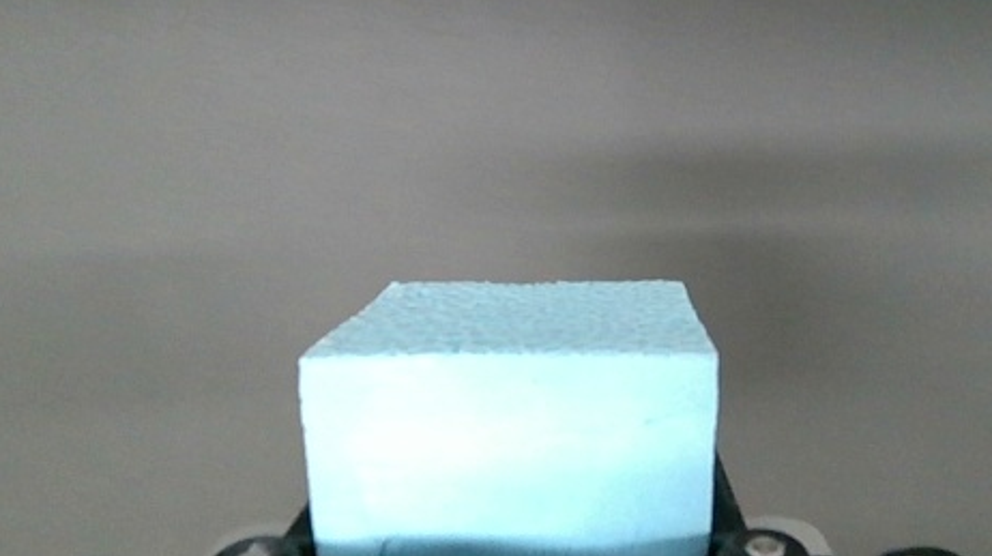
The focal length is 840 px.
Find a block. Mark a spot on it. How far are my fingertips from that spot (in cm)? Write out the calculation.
Where the fingertips would meet: at (534, 510), depth ≈ 16.4 cm
Block: at (509, 434), depth ≈ 12.7 cm
Forward = object depth - fingertip depth = 12.7 - 16.4 = -3.7 cm
Right of the fingertips ≈ -0.1 cm
Down from the fingertips ≈ -2.6 cm
Distance = √(forward² + right² + down²) = √((-3.7)² + (-0.1)² + (-2.6)²) = 4.5 cm
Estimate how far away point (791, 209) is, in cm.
37.1
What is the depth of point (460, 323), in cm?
14.6
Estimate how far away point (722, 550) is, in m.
0.116
